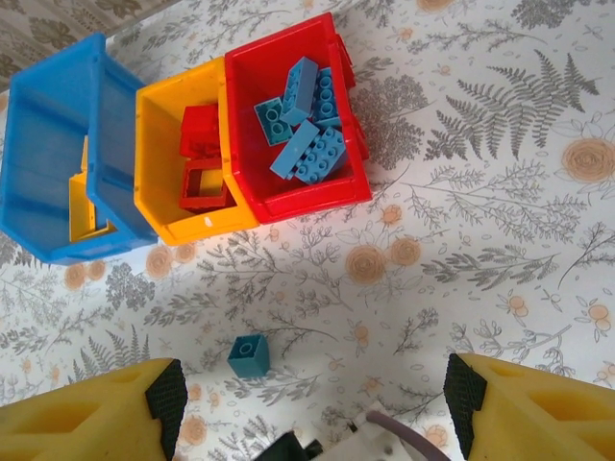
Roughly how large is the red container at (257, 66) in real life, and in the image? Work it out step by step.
Actual size ≈ 18.3 cm
Opposite edges: (274, 33), (311, 211)
Size in pixels = √((311 - 274)² + (211 - 33)²) = 182 px
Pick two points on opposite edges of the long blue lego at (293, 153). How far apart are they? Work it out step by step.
Actual size ≈ 6.3 cm
Opposite edges: (279, 175), (314, 125)
Size in pixels = √((314 - 279)² + (175 - 125)²) = 61 px
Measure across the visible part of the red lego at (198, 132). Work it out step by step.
Actual size ≈ 5.8 cm
Opposite edges: (197, 105), (200, 156)
Size in pixels = √((200 - 197)² + (156 - 105)²) = 51 px
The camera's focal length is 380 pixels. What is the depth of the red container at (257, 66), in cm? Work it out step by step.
Distance from the camera = focal length × actual size / size in pixels = 380 × 18.3 / 182 = 38.2 cm
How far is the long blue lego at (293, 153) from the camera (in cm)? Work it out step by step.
Distance from the camera = focal length × actual size / size in pixels = 380 × 6.3 / 61 = 39.2 cm
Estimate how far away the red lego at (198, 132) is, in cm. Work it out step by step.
Distance from the camera = focal length × actual size / size in pixels = 380 × 5.8 / 51 = 43.2 cm
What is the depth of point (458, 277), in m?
0.340
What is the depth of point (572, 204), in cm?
31.9
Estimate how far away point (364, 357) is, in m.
0.354
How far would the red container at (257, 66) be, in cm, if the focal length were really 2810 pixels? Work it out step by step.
Distance from the camera = focal length × actual size / size in pixels = 2810 × 18.3 / 182 = 282.5 cm
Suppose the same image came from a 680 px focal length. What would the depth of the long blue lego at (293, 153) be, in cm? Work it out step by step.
Distance from the camera = focal length × actual size / size in pixels = 680 × 6.3 / 61 = 70.2 cm
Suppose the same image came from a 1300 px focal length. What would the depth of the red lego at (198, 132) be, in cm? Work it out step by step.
Distance from the camera = focal length × actual size / size in pixels = 1300 × 5.8 / 51 = 147.8 cm
